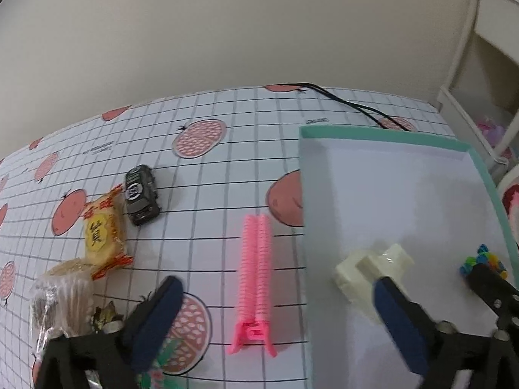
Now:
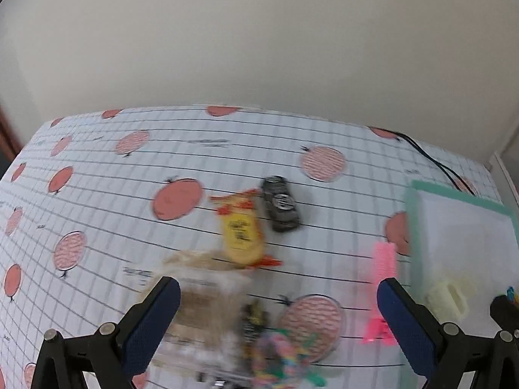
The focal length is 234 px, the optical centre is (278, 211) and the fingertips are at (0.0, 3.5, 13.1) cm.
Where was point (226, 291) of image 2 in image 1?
[65, 294]
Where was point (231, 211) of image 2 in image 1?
[92, 213]
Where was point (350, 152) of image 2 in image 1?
[234, 117]
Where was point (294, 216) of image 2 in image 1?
[145, 204]
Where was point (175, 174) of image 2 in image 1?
[69, 188]
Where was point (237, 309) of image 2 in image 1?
[83, 313]
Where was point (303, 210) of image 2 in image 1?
[167, 195]
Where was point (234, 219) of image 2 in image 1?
[94, 220]
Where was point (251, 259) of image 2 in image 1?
[105, 259]
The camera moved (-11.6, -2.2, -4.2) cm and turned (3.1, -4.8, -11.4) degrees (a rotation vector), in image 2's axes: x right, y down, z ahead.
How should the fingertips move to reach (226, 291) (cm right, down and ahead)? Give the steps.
In image 1: (65, 294)
Lens distortion: too large to triangulate
Depth by eye ≈ 17.2 cm
Right of the camera ≈ -4.0 cm
Down from the camera ≈ 6.2 cm
Offset = (right, down, depth) - fingertips = (-4.0, 6.2, 17.2) - (0.0, 3.5, 13.1) = (-4.0, 2.7, 4.1) cm
Between the fingers? no
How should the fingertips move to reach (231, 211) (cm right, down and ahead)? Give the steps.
In image 1: (92, 213)
Lens distortion: too large to triangulate
Depth by eye ≈ 23.1 cm
Right of the camera = (x - centre x) × depth / focal length = (231 - 278) × 23.1 / 234 = -4.6 cm
Down from the camera = (y - centre y) × depth / focal length = (211 - 211) × 23.1 / 234 = 0.0 cm
Offset = (right, down, depth) - fingertips = (-4.6, 0.0, 23.1) - (0.0, 3.5, 13.1) = (-4.6, -3.5, 10.0) cm
Between the fingers? no
